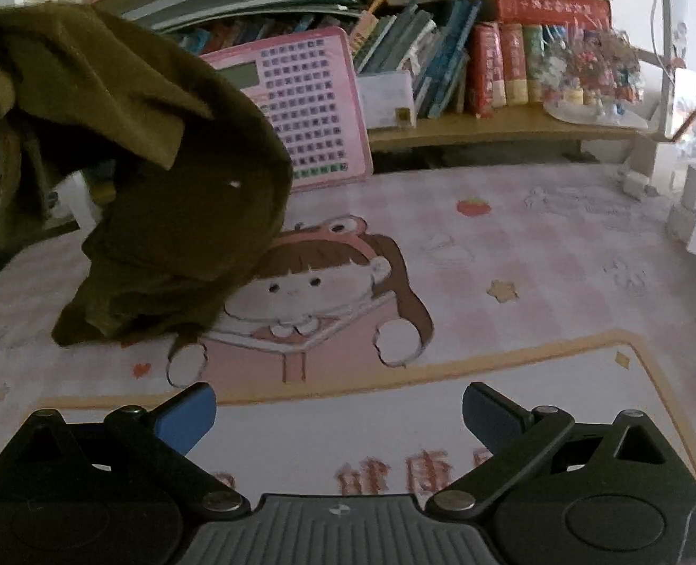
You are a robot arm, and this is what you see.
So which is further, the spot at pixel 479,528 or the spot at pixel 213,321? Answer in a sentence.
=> The spot at pixel 213,321 is the farther one.
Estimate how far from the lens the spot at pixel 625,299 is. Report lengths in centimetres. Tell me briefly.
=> Around 26.8 centimeters.
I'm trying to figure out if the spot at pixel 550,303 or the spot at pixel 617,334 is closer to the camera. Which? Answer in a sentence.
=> The closer one is the spot at pixel 617,334.
